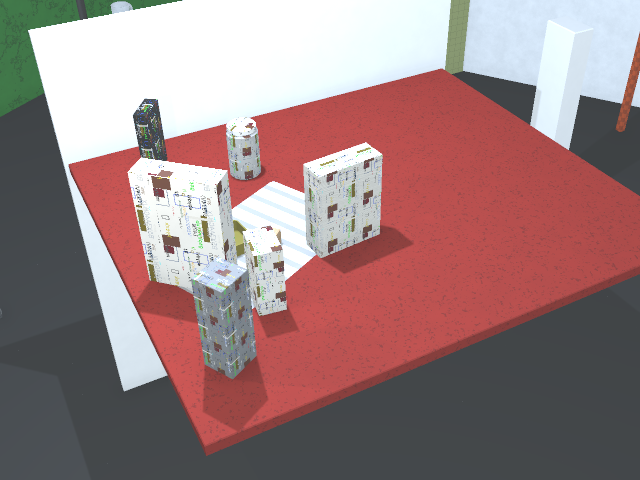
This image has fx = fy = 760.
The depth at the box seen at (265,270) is 1.5 m.
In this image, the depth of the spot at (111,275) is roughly 2.4 m.
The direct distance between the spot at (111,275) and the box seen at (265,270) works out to 1.0 m.
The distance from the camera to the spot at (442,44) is 2.5 m.
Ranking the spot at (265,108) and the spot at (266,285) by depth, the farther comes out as the spot at (265,108).
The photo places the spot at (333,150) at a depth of 2.1 m.
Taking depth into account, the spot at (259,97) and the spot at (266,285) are 0.9 m apart.
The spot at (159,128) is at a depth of 2.0 m.
